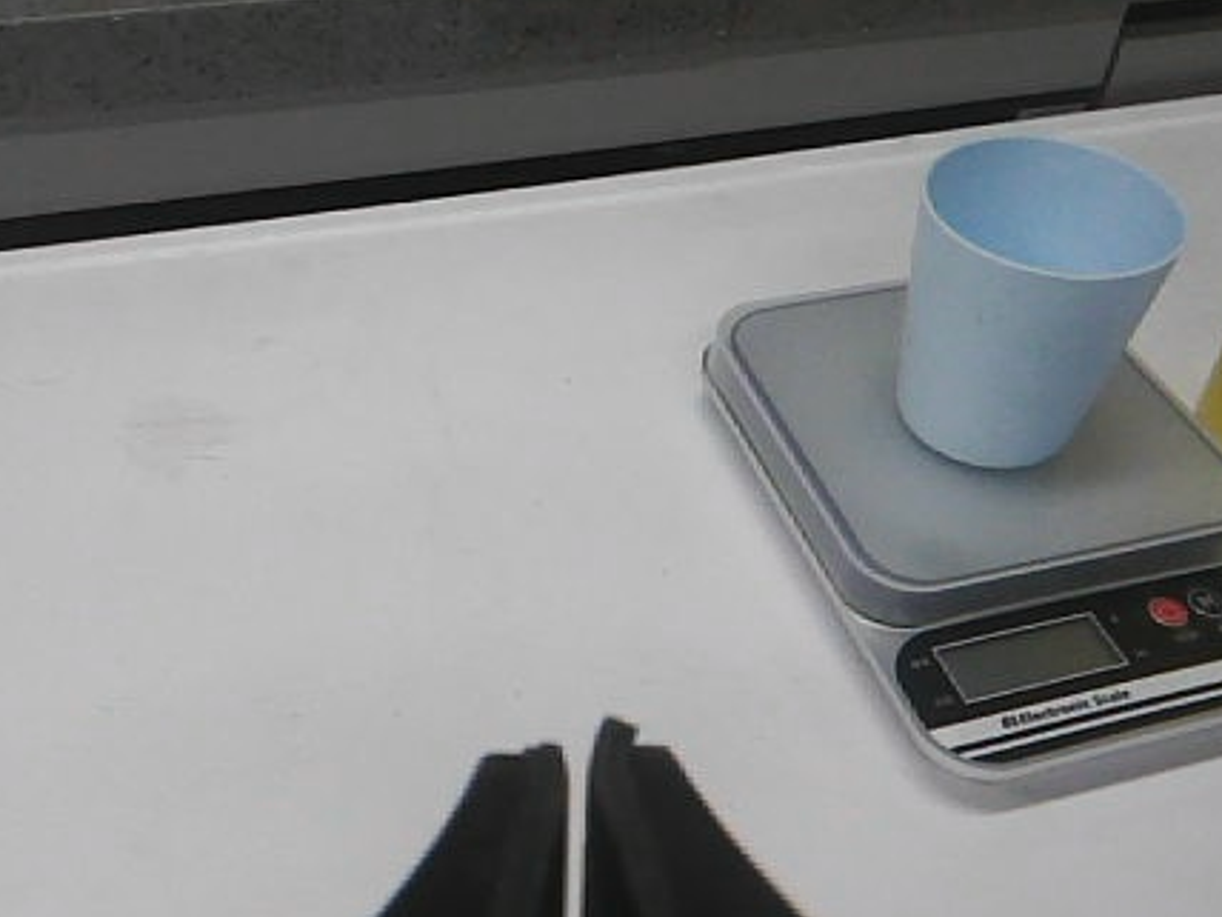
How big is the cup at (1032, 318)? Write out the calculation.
Actual span ≈ 10.1 cm
Edge pixels: (1003, 468), (1068, 143)
Span in pixels = √((1068 - 1003)² + (468 - 143)²) = 331 px
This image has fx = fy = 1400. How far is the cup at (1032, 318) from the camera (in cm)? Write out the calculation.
Distance from the camera = focal length × actual span / span in pixels = 1400 × 10.1 / 331 = 42.7 cm
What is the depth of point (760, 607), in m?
0.453
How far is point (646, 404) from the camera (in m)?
0.523
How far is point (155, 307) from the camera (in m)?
0.551
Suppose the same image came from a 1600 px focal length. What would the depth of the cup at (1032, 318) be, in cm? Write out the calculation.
Distance from the camera = focal length × actual span / span in pixels = 1600 × 10.1 / 331 = 48.8 cm
